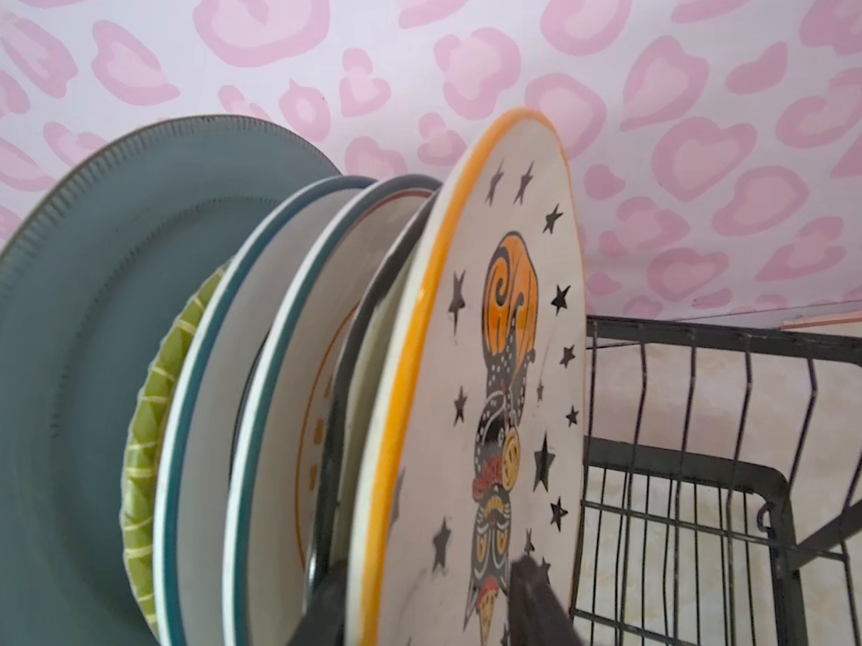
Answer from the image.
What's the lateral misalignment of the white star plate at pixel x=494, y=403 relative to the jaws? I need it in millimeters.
24 mm to the right
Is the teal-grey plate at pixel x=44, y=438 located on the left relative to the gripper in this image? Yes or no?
yes
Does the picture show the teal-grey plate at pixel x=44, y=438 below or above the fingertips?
above
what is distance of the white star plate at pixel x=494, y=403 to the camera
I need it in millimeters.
161 mm
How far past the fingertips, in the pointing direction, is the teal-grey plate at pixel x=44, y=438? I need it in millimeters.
43 mm
